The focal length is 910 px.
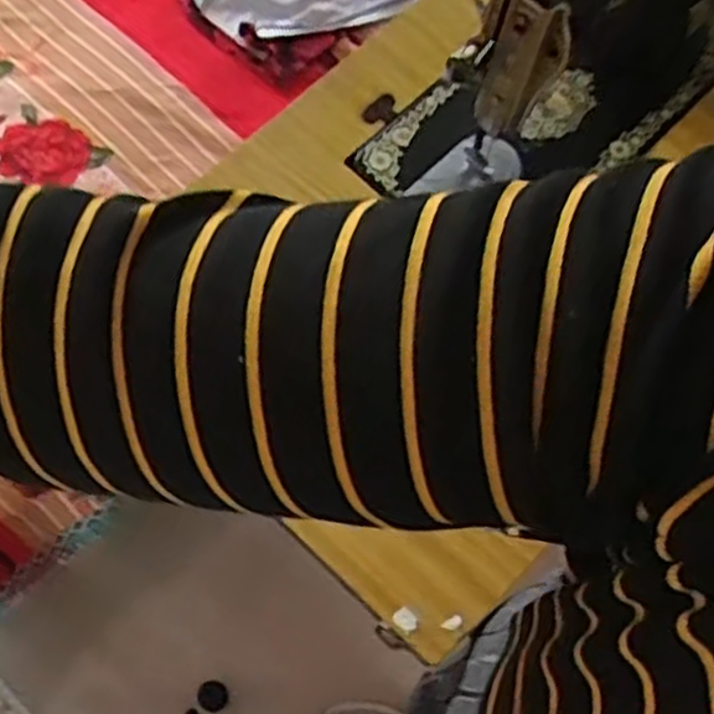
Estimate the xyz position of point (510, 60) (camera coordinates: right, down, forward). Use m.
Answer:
(0.111, -0.216, 0.713)

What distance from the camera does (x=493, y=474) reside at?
9.15 inches

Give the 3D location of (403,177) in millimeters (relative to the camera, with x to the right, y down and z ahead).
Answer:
(39, -155, 834)

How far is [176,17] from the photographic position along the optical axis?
47.29 inches

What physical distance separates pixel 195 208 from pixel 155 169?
35.07 inches

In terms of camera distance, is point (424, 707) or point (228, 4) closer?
point (424, 707)

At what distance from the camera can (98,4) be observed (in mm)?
1198

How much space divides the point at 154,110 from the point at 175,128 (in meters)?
0.036

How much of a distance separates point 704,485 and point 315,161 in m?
0.652

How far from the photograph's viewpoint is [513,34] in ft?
2.256

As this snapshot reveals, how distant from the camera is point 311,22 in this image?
124.4 centimetres

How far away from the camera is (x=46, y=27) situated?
118.8 cm

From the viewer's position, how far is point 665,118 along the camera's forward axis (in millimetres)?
884

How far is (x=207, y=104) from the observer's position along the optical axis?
1.183 m

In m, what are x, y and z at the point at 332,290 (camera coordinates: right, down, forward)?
(-0.007, -0.016, 0.233)

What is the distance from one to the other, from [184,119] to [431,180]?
44.3 cm

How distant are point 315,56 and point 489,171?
466 millimetres

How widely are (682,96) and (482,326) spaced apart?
2.463 feet

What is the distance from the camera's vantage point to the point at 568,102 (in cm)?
88.5
